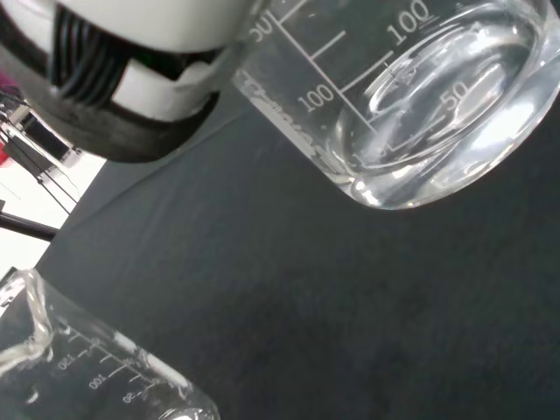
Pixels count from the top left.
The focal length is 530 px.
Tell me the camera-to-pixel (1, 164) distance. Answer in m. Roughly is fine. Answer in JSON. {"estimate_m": 4.39}
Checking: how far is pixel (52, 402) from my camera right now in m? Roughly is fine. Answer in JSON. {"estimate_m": 0.17}
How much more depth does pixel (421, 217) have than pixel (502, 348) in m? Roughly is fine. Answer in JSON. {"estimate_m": 0.06}
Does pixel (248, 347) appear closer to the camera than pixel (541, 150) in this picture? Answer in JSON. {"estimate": false}
